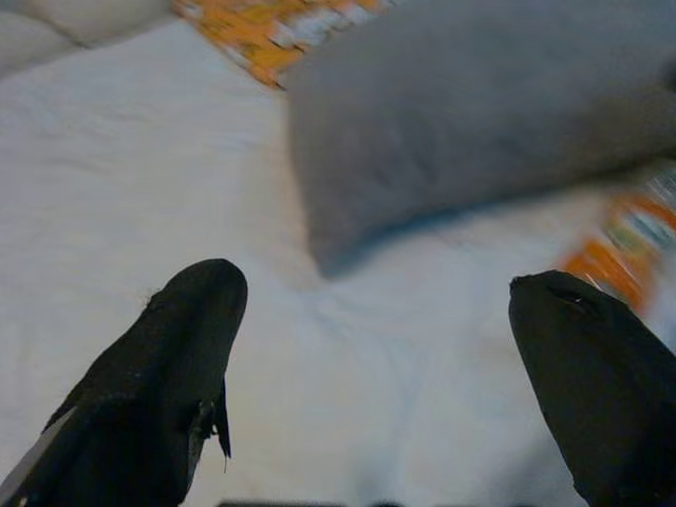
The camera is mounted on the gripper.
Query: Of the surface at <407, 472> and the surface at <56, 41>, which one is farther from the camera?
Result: the surface at <56, 41>
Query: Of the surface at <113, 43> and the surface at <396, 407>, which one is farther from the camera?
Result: the surface at <113, 43>
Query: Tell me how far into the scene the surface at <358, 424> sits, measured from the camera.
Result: 27 centimetres
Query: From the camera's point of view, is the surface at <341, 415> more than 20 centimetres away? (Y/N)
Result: Y
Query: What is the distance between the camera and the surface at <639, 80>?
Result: 30 centimetres
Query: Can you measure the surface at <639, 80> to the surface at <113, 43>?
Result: 99 centimetres
